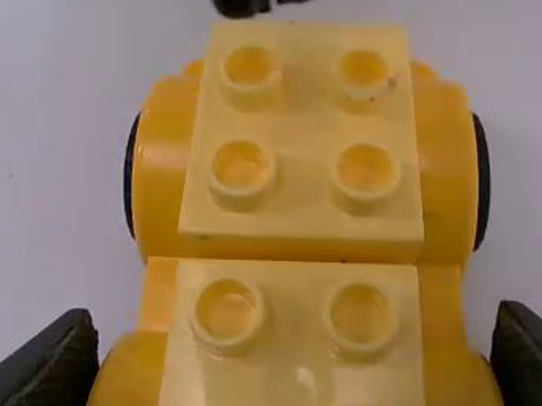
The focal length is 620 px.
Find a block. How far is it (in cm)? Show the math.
Pixel: (292, 387)
Opposite edges: (164, 372), (423, 372)
Apparent size = 423 - 164 = 259 px
Actual size ~ 3.1 cm
Distance from the camera = focal length * actual size / apparent size = 620 * 3.1 / 259 = 7.4 cm
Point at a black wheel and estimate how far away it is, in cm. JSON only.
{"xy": [481, 132], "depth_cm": 10.6}
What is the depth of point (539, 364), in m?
0.076
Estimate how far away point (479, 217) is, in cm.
10.4
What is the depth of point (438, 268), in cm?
9.6
